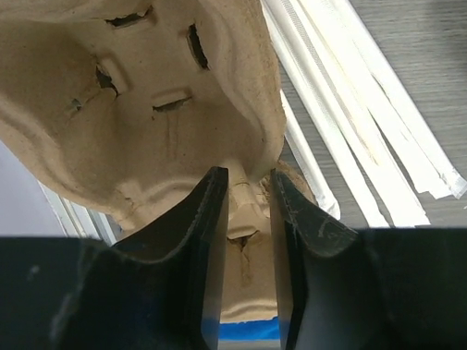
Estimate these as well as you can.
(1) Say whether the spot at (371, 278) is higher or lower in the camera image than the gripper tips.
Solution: Lower
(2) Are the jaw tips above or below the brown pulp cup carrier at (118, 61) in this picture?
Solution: Below
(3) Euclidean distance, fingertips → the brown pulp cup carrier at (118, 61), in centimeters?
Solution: Roughly 7.6 cm
